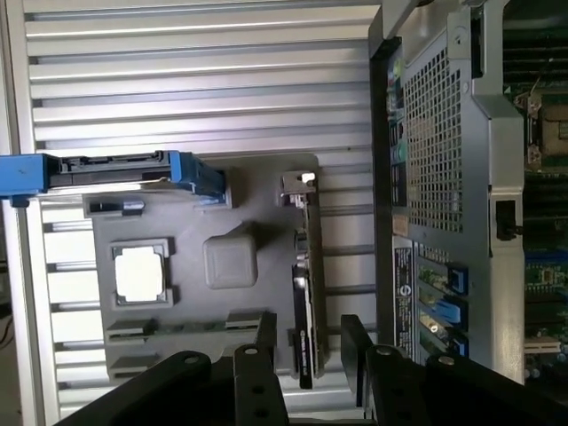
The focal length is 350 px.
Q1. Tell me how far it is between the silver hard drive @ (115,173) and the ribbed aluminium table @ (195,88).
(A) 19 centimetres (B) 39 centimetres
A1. A

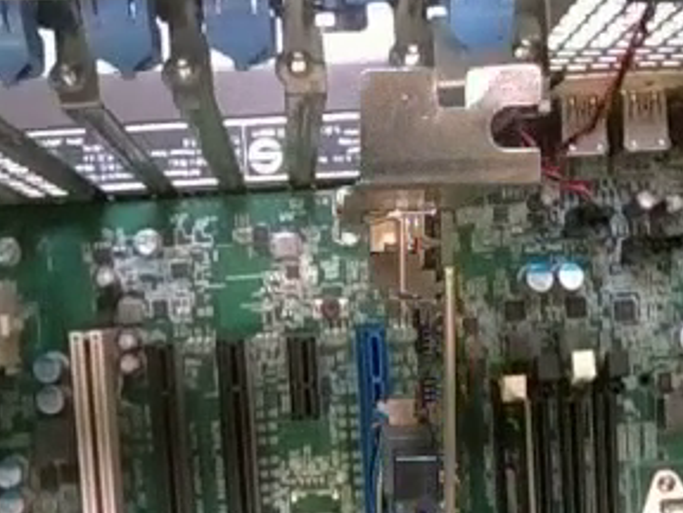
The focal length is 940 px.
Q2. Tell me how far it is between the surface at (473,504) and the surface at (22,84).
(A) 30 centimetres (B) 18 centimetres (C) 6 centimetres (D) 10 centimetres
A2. B

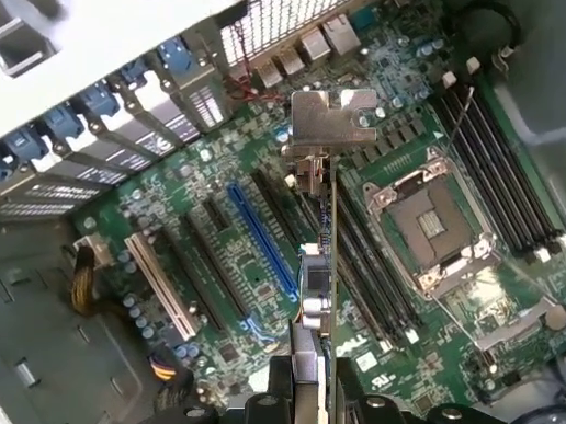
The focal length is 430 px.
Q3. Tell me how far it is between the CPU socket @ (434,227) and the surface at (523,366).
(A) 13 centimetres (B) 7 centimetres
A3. A

